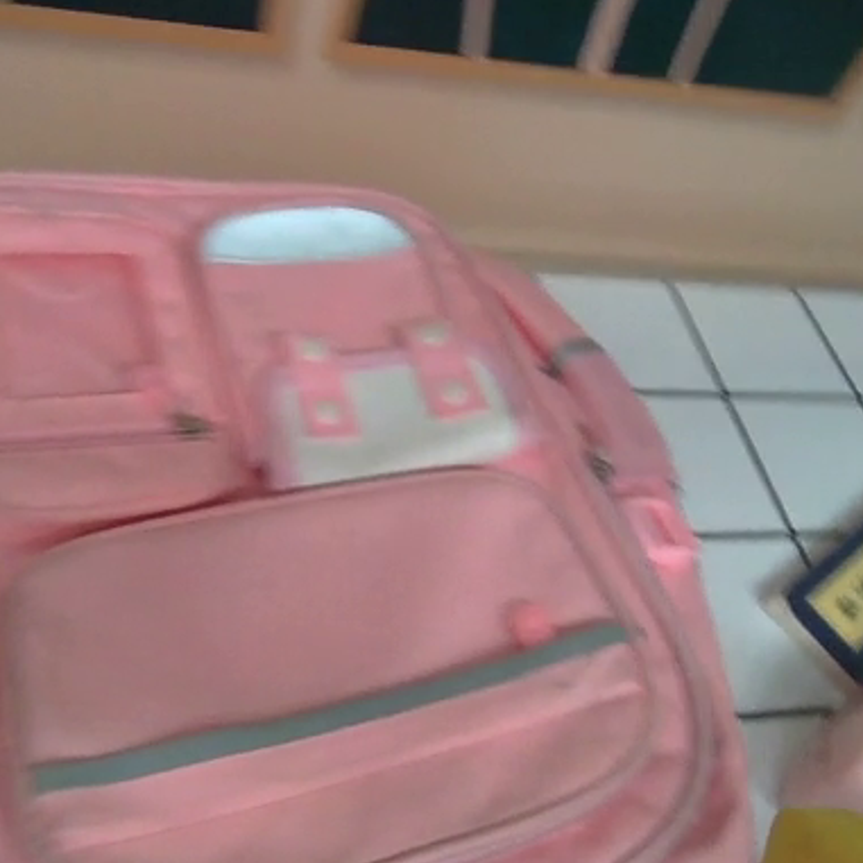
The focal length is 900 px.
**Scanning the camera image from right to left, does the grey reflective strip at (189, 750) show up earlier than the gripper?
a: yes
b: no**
b: no

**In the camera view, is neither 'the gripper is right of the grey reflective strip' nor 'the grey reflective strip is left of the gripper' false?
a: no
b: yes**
b: yes

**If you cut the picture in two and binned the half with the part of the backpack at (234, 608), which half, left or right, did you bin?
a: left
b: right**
a: left

